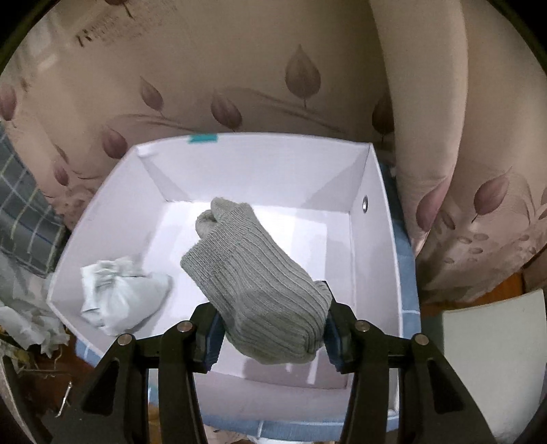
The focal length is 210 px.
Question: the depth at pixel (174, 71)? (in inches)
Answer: 10.0

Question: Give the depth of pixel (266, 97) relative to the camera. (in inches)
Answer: 11.6

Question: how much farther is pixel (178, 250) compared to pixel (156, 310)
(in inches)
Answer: 1.9

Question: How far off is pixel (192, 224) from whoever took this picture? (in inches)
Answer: 11.2

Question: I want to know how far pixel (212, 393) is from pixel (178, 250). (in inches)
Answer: 7.3

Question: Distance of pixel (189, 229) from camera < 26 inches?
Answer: Yes

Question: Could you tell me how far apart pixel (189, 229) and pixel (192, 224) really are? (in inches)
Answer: 0.3

